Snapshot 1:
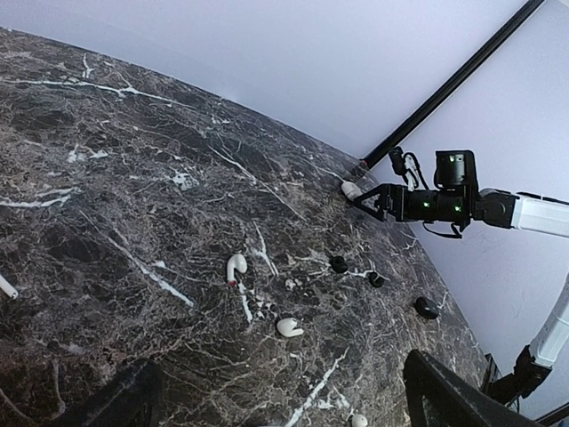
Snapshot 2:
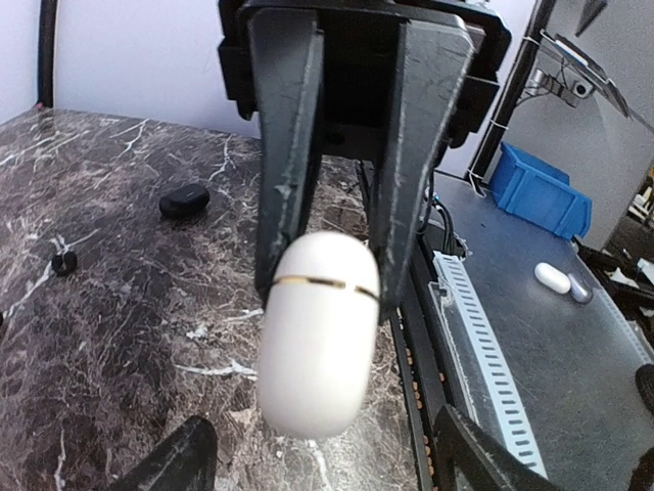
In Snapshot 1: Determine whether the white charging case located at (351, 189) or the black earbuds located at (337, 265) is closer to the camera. black earbuds
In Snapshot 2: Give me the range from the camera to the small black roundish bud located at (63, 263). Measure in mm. 265
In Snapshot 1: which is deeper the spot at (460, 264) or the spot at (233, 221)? spot at (460, 264)
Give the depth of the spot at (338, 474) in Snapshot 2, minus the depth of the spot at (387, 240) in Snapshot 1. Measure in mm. -414
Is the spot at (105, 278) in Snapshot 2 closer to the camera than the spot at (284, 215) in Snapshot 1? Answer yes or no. yes
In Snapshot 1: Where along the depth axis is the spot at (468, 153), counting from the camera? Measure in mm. 437
